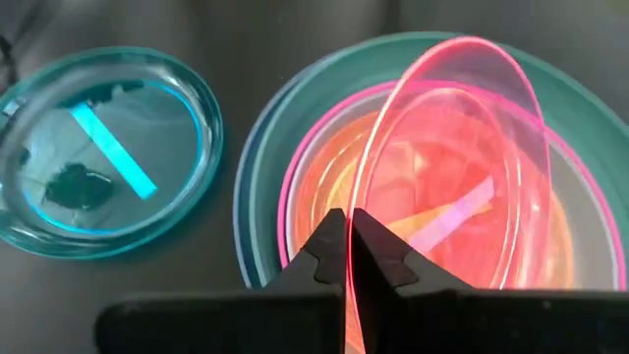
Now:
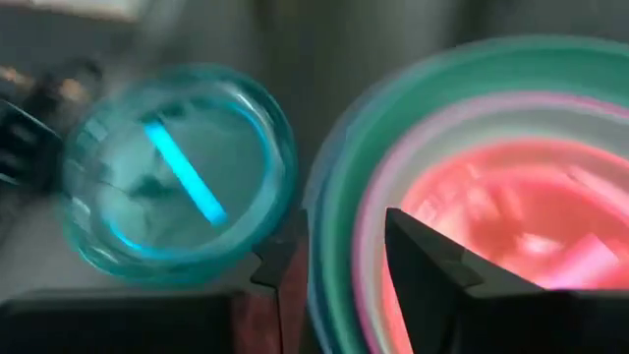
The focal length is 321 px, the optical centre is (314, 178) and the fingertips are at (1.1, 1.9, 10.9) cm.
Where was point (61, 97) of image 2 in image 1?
out of view
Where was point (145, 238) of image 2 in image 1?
[75, 219]
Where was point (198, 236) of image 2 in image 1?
[131, 214]
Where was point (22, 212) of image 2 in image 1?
out of view
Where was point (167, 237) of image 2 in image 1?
[99, 217]
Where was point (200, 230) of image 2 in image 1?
[133, 209]
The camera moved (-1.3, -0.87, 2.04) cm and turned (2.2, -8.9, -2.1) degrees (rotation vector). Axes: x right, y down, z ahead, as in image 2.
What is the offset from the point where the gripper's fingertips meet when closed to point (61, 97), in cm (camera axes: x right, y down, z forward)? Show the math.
In image 1: out of view, so can't triangulate
Depth ≈ 24.7 cm
Right of the camera ≈ -19.8 cm
Down from the camera ≈ -6.3 cm
From the fingertips = (right, down, depth) - fingertips = (-19.8, -6.3, 24.7) - (1.1, 1.9, 10.9) = (-20.9, -8.2, 13.8) cm
Would closing now pinch that exact spot? no
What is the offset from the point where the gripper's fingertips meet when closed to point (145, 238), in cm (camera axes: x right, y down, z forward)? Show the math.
In image 1: (75, 219)
Lens distortion: small
With the camera's turn undone = (75, 219) rotated by (-2.2, 8.9, 2.1) degrees = (143, 220)
Disparity in y = 220 - 238 = -18 px
Pixels from centre = 220 - 178 = 42 px
Depth = (focal length · move down - pixels from centre · move ahead) / disparity = (321 · (-0.87) - 42 · 2.04) / (-18) = (-279.27 - 85.68) / (-18) = -364.95 / (-18) = 20.3 cm
Right of the camera = (x - centre x) · depth / focal length = (145 - 314) · 20.3 / 321 = -10.7 cm
Down from the camera = (y - centre y) · depth / focal length = (238 - 178) · 20.3 / 321 = 3.8 cm
From the fingertips = (right, down, depth) - fingertips = (-10.7, 3.8, 20.3) - (1.1, 1.9, 10.9) = (-11.8, 1.9, 9.4) cm
Would closing now pinch that exact spot? no
